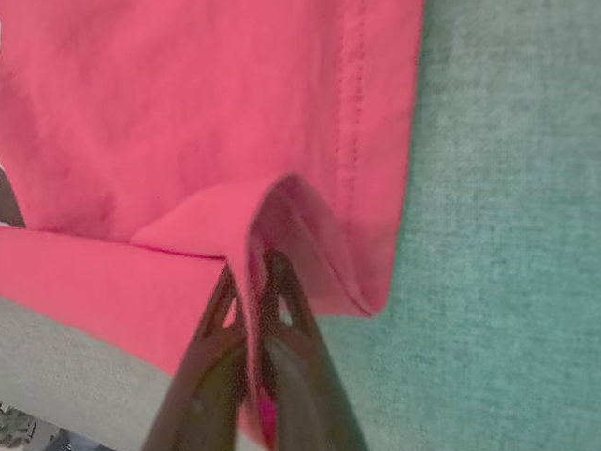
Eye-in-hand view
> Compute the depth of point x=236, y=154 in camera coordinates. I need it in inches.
Close to 5.0 inches.
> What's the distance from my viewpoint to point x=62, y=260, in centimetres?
It's roughly 15.8 centimetres from the lens.
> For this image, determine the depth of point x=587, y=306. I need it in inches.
4.3 inches.
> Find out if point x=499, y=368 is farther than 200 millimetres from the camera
no
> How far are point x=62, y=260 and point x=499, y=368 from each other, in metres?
It's about 0.143 metres.
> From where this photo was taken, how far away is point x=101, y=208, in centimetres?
It's 15.4 centimetres away.
